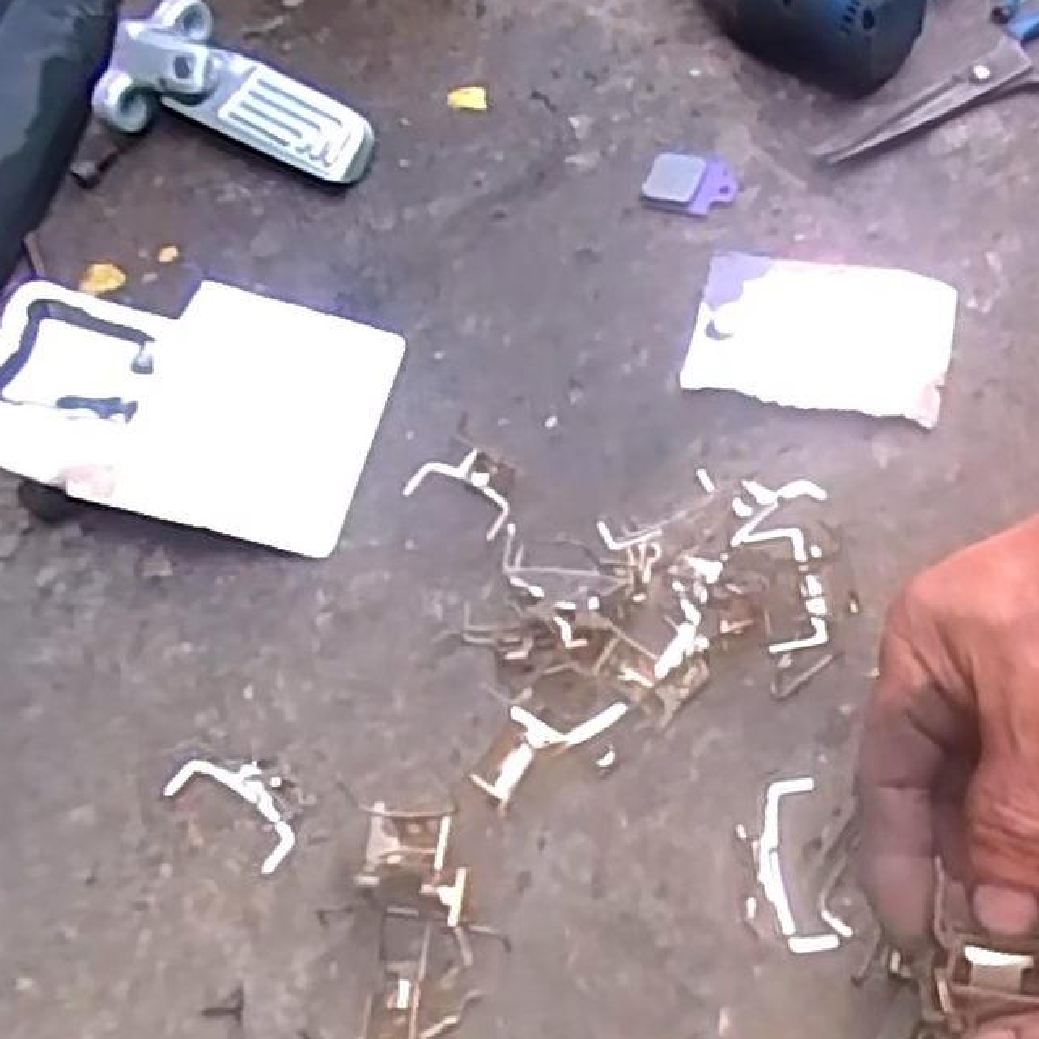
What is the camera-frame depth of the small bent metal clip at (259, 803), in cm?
42.5
